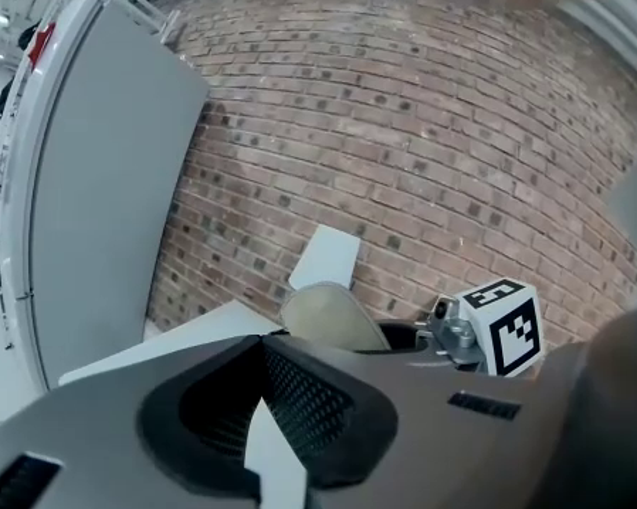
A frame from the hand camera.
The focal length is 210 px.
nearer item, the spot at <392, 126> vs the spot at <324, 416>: spot at <324, 416>
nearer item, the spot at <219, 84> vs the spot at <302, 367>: spot at <302, 367>
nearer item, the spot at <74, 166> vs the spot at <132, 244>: spot at <74, 166>
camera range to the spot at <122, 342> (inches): 27.5
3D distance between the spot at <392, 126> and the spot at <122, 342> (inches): 54.9
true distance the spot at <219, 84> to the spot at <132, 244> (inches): 30.6
